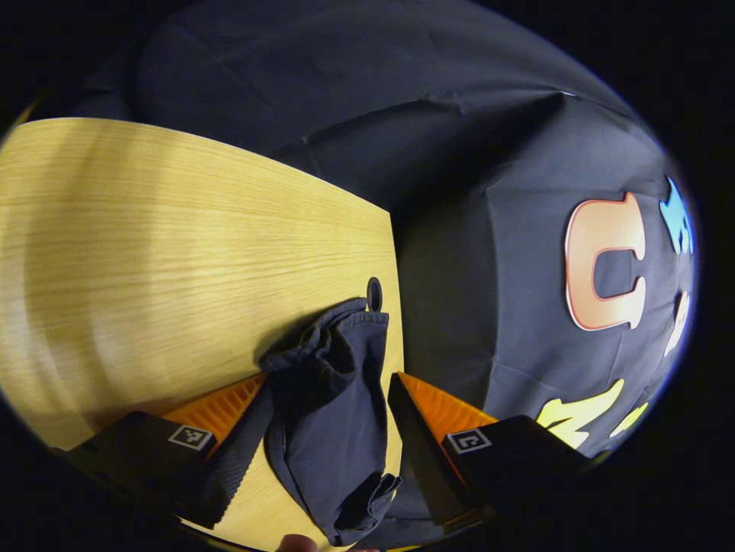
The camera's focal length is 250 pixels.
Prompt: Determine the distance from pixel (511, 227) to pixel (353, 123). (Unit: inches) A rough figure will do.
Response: Around 14 in.

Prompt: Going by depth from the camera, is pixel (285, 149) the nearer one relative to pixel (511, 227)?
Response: No.

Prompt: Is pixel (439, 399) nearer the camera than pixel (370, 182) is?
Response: Yes.

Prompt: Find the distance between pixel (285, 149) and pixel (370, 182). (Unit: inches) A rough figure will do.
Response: Around 8 in.

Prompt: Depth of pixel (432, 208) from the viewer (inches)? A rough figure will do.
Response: Around 16 in.

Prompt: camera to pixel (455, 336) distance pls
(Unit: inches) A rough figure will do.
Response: Around 16 in.

